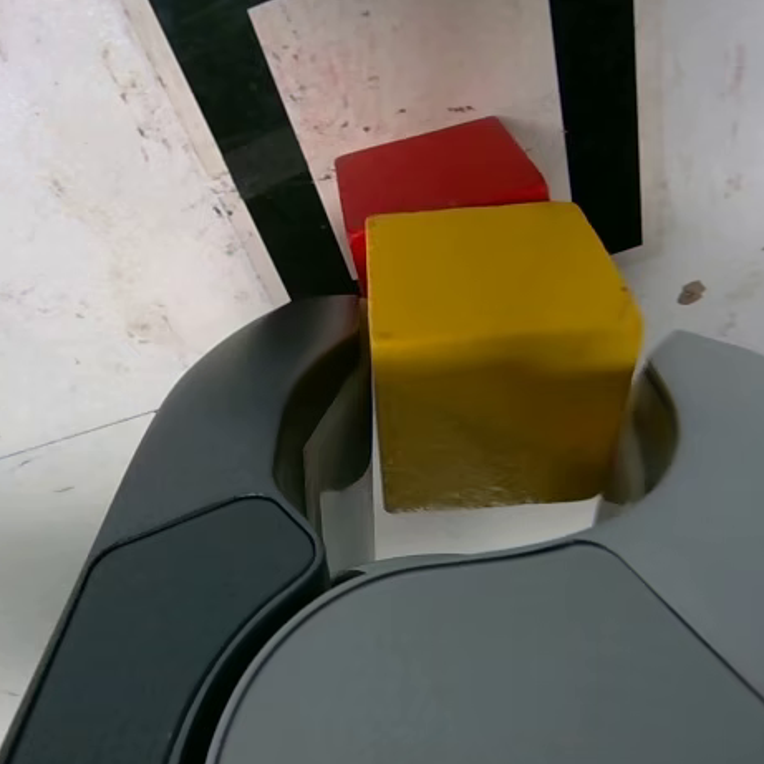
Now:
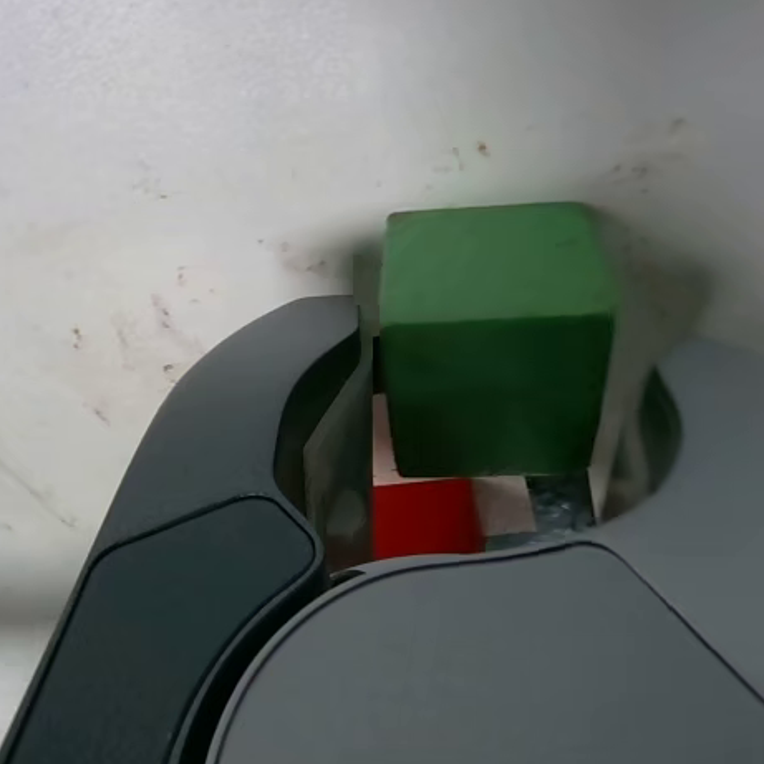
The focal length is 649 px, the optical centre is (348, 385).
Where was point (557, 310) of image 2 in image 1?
moved
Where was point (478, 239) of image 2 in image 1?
moved
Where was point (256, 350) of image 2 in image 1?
moved
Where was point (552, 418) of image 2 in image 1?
moved
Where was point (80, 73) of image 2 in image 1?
out of view
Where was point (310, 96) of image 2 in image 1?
out of view
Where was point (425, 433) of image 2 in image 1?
moved
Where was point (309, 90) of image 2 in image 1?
out of view
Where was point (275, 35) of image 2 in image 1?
out of view
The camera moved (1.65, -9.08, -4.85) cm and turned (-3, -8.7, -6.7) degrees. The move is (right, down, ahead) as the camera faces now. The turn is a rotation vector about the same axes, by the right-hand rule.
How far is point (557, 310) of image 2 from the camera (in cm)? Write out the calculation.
Match in image 1: it moved, so can't triangulate
Depth ~ 10.0 cm
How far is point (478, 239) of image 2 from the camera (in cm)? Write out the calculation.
Match in image 1: it moved, so can't triangulate
Depth ~ 11.6 cm
